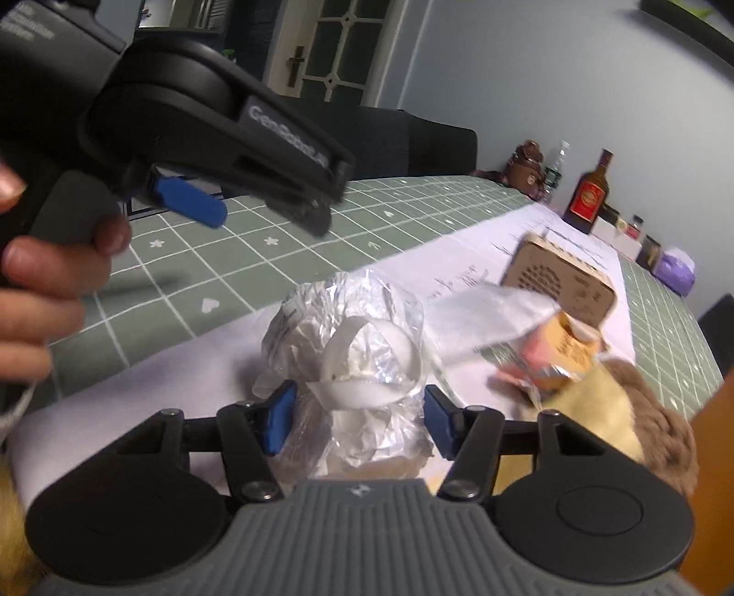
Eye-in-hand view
> Which object lies further away from the lens, the orange snack packet or the surface at (444, 90)? Answer "None" if you can't see it.
The more distant is the surface at (444, 90).
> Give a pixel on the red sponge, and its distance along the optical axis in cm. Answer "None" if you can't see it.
None
> Find a brown-yellow plush and give the pixel. Answer "None" if you can't see it.
(642, 412)
> What distance separates the surface at (247, 26) from the camera, in cm?
The camera is 145.5 centimetres from the surface at (247, 26).
> Can you tell how far the surface at (287, 410) is from the camera, in cm?
About 11.1 centimetres.
